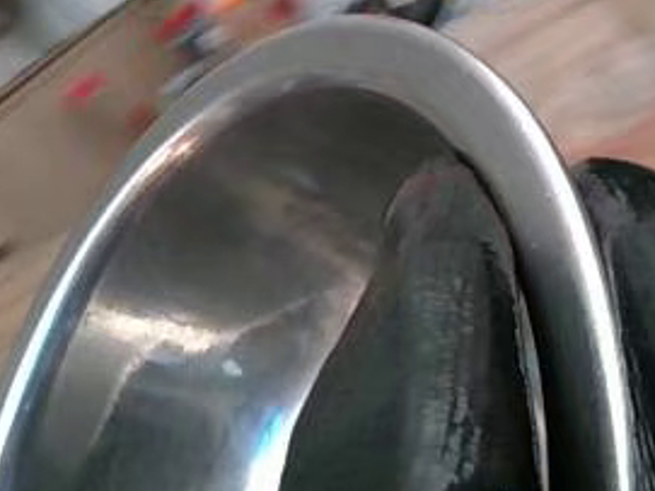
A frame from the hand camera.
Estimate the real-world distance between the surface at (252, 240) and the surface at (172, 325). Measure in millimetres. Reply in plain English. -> The distance separating the surface at (252, 240) and the surface at (172, 325) is roughly 20 millimetres.
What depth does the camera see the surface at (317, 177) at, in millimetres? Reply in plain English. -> The distance between the lens and the surface at (317, 177) is 141 millimetres.
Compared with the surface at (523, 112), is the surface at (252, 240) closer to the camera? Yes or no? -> no
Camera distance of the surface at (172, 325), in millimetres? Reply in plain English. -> By my estimate, the surface at (172, 325) is 161 millimetres from the camera.
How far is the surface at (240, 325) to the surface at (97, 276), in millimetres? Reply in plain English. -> The segment joining the surface at (240, 325) and the surface at (97, 276) has a length of 24 millimetres.
